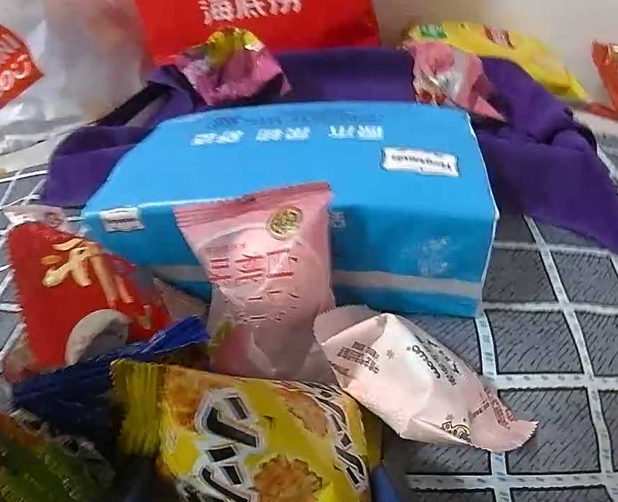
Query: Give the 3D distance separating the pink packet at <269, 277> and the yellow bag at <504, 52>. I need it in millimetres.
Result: Looks like 378 mm.
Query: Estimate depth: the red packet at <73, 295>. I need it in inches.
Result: Roughly 4.1 in from the viewpoint.
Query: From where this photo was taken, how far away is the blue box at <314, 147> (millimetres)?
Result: I'd say 162 mm.
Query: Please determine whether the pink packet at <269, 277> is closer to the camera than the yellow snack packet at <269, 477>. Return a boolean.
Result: false
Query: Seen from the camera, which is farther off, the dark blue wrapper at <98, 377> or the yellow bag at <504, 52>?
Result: The yellow bag lies farther out.
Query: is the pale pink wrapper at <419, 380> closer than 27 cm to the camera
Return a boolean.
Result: true
